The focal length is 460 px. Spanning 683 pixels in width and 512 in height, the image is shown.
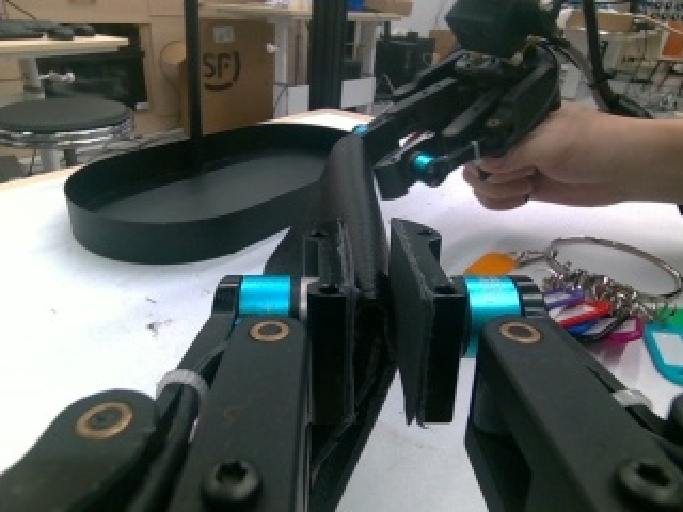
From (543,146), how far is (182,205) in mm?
271

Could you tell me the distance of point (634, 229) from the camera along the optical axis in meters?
0.401

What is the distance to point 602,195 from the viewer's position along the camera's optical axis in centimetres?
33.4

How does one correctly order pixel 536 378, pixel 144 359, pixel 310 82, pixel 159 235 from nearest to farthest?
pixel 536 378, pixel 144 359, pixel 159 235, pixel 310 82

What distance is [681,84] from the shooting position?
3.743 metres

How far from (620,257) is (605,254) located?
11mm

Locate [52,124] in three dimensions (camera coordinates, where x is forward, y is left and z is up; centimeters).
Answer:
(98.9, 63.5, 28.8)

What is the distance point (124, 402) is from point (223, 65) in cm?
266.0

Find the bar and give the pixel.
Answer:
(359, 203)

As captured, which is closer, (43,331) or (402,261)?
(402,261)

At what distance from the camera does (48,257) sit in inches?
11.66

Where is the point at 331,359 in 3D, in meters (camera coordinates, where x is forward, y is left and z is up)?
(0.085, 0.002, -0.019)

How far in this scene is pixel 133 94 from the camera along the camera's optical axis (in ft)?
8.421

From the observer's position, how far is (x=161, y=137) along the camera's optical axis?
8.539ft

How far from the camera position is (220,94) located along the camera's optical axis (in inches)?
98.25

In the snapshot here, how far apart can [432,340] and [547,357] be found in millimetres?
20

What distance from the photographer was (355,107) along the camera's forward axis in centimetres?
266.9

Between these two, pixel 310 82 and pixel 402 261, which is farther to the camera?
pixel 310 82
